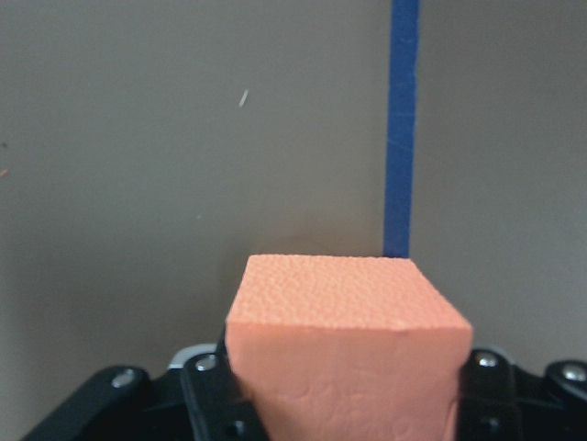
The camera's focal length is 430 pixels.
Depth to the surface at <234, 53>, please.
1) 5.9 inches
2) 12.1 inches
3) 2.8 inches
1) 5.9 inches
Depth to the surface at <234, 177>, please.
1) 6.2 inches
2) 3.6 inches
1) 6.2 inches
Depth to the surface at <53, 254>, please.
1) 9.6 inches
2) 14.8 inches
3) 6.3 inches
3) 6.3 inches
